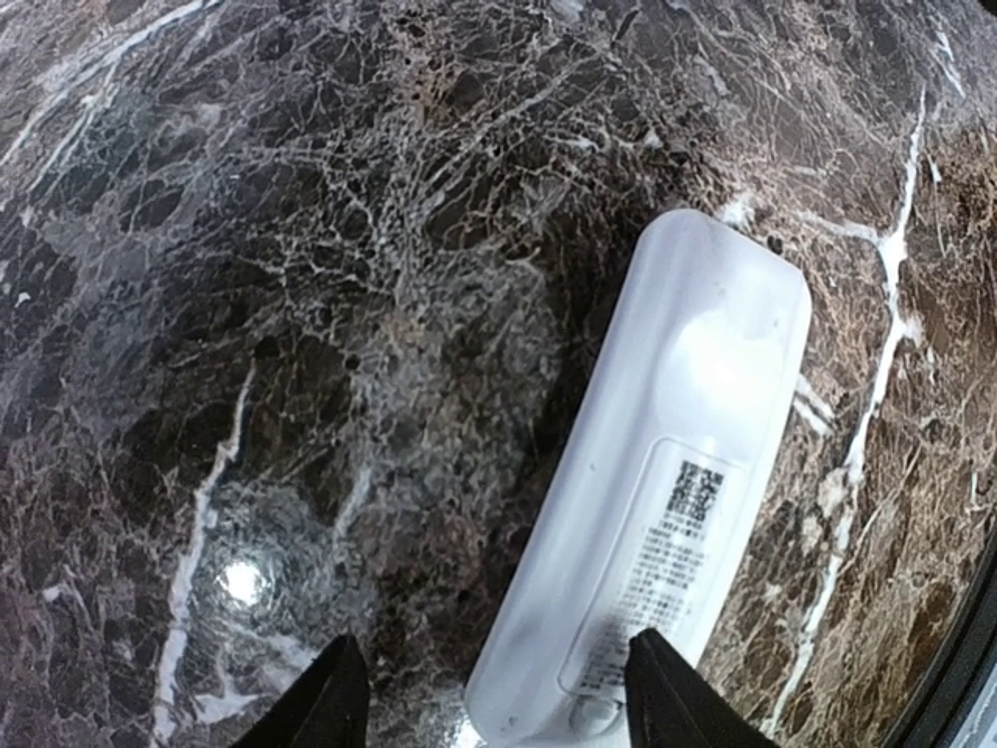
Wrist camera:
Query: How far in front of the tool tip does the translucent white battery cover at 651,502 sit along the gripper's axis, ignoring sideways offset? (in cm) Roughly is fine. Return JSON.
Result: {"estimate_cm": 2}
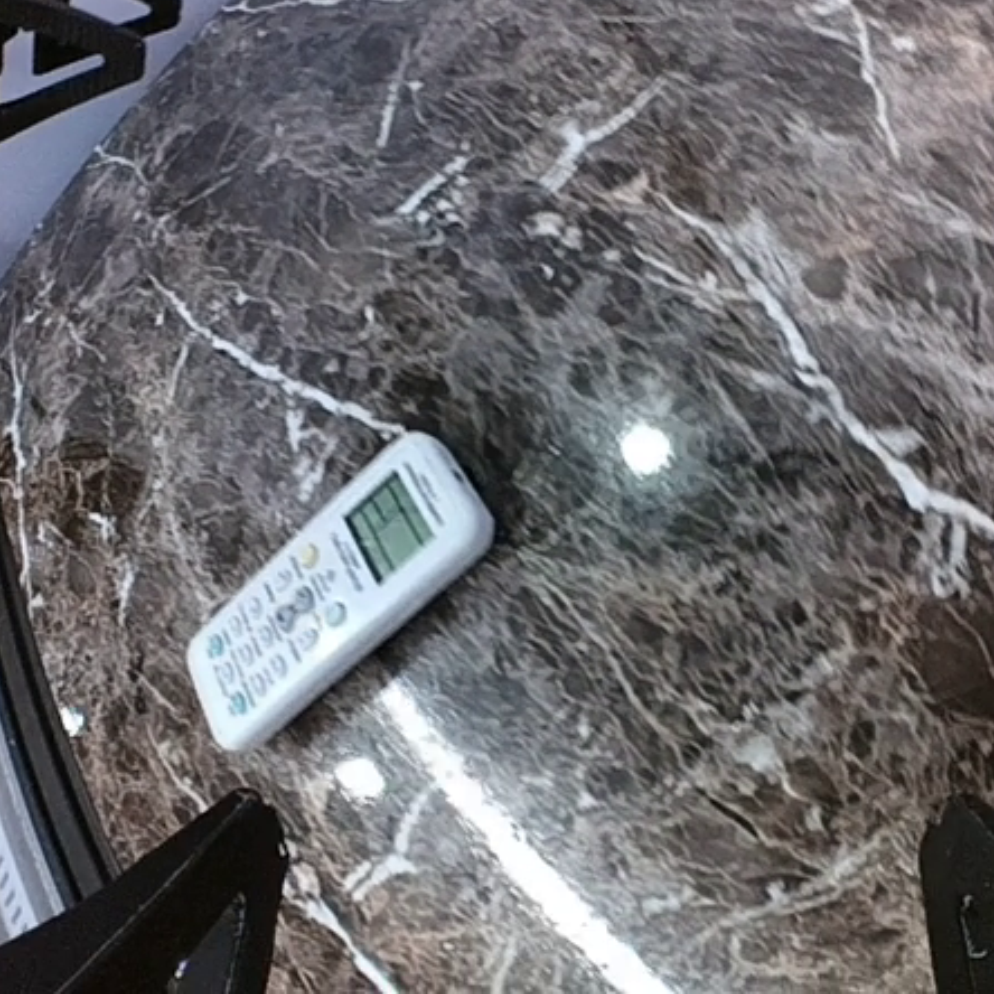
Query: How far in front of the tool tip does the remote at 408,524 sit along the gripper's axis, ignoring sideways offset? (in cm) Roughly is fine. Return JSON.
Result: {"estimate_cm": 14}
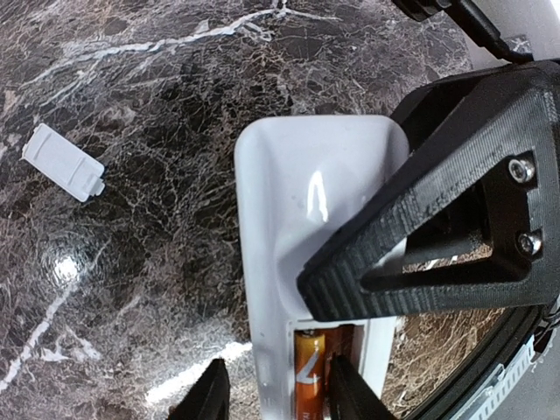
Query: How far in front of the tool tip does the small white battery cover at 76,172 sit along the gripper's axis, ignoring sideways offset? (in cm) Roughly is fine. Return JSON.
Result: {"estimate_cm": 8}
